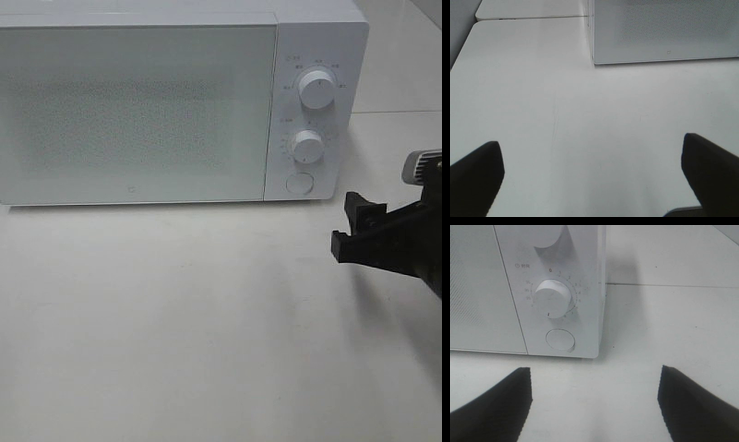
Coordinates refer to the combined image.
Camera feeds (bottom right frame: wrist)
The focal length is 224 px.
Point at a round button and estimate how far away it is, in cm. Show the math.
Location: (560, 340)
Endpoints: (545, 338), (574, 341)
Span in pixels = √((574 - 545)² + (341 - 338)²) = 29 px
Real span ≈ 3.6 cm
Distance = focal length × real span / span in pixels = 224 × 3.6 / 29 = 27.8 cm
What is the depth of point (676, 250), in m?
0.71
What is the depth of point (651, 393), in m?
0.28
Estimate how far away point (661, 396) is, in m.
0.12
